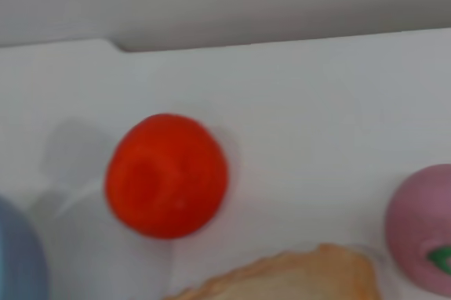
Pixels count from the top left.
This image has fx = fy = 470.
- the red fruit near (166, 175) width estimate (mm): 80
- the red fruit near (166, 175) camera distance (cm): 30
